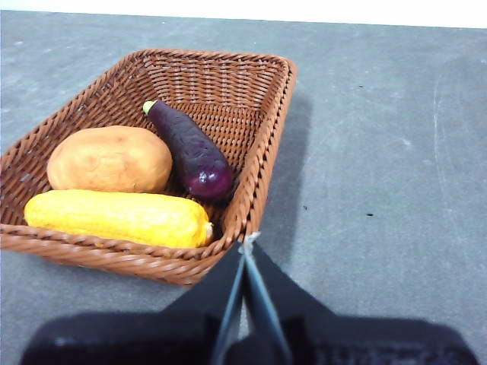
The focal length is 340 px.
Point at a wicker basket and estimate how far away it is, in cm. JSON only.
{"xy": [266, 122], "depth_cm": 29.1}
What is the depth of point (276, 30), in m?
0.65
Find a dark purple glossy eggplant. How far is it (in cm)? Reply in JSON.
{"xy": [189, 147], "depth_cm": 26.8}
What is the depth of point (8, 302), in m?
0.23
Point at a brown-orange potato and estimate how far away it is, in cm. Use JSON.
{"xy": [111, 159], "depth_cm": 24.1}
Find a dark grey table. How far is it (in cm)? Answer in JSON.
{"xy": [380, 153], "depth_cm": 34.9}
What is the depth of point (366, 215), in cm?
28.6
